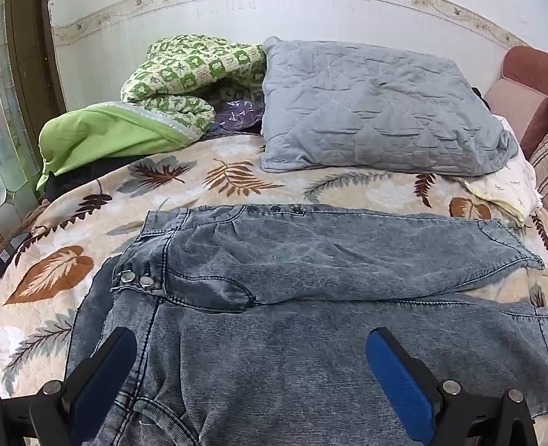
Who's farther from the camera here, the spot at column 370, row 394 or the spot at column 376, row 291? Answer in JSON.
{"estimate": "spot at column 376, row 291"}
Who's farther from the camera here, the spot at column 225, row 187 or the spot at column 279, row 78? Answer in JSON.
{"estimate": "spot at column 279, row 78"}
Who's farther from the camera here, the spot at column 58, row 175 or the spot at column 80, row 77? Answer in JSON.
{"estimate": "spot at column 80, row 77"}
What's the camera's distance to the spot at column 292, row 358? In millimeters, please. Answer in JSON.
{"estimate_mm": 188}
